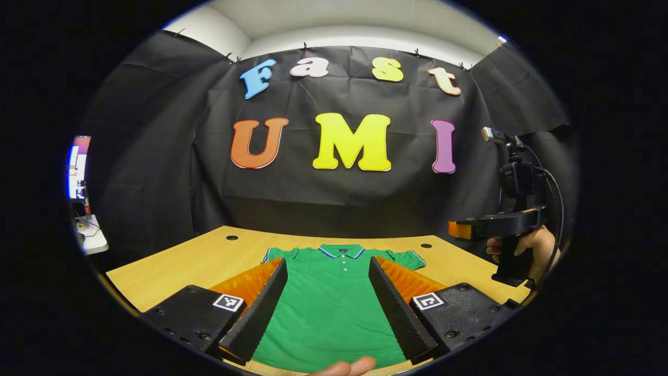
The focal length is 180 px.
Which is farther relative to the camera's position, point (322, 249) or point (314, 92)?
point (314, 92)

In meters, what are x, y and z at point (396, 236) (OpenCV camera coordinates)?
(0.298, 0.258, 0.742)

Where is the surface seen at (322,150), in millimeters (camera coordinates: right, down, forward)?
(-51, -186, 729)

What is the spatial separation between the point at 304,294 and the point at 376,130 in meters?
0.74

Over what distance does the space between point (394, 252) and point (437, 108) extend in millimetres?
831

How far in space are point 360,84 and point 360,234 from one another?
852 millimetres

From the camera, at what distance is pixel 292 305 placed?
0.27 meters

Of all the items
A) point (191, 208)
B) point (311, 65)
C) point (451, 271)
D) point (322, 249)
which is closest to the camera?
point (451, 271)

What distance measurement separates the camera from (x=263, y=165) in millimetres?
740

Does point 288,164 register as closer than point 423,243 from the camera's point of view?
No

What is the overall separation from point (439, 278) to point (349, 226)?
46.1 centimetres

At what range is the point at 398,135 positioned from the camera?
71.5 centimetres

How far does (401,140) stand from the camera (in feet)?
2.34

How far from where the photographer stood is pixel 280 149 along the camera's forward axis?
0.74 m

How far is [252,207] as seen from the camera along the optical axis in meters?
0.73

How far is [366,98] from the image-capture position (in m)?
0.74

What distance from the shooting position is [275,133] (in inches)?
29.46

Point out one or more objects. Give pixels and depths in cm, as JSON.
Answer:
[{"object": "striped collar", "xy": [354, 252], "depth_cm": 54.2}]
